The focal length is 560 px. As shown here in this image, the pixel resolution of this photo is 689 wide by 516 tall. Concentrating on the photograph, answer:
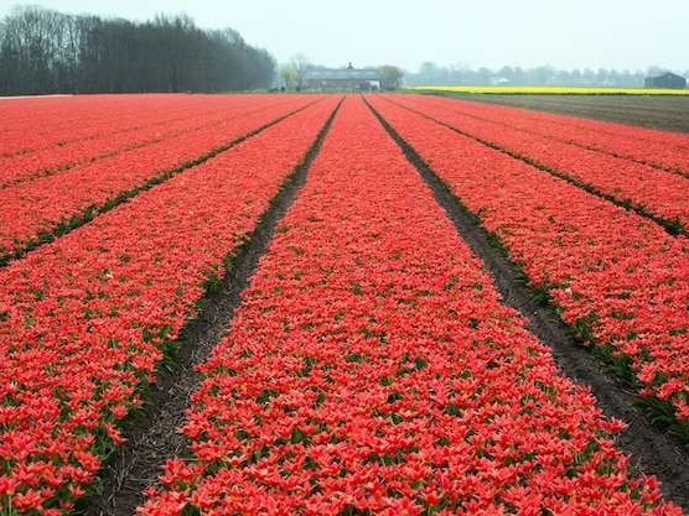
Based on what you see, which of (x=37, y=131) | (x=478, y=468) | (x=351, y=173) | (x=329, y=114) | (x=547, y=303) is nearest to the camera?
(x=478, y=468)

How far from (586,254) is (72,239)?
9.09 meters

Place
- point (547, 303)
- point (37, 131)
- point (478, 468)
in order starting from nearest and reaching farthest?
point (478, 468) < point (547, 303) < point (37, 131)

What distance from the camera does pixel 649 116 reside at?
4510 centimetres

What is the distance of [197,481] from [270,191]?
11.1m

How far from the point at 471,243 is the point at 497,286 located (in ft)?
8.12

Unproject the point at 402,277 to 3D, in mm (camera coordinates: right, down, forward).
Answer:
(842, 289, 8231)

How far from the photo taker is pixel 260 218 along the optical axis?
12.5 meters

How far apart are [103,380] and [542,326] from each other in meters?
5.57

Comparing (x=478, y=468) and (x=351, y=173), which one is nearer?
(x=478, y=468)

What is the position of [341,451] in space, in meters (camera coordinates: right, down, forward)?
(-0.02, 1.48, 4.30)

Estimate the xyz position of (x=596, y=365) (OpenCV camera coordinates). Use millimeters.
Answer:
(2929, 1252, 6574)

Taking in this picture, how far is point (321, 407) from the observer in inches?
196

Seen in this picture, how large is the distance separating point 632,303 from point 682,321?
673 mm

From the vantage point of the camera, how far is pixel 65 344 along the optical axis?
6194 millimetres

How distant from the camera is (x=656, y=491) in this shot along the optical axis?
3.93 meters

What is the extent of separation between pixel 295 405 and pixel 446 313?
2.78 meters

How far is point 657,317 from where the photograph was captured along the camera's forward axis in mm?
6851

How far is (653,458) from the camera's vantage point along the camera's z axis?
498 centimetres

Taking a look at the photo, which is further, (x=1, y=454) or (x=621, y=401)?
(x=621, y=401)

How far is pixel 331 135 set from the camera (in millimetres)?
28915

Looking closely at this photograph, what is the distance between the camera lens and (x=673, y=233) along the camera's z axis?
11952 mm
